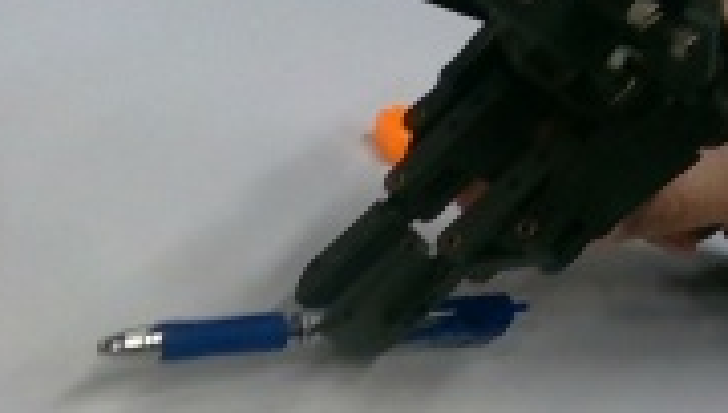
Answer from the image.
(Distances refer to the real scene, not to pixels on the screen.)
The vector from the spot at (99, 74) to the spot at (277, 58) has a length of 9.6 cm.
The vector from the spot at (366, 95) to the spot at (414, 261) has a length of 20.5 cm.
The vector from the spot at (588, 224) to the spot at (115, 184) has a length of 17.8 cm.
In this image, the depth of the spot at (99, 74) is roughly 39.6 cm.
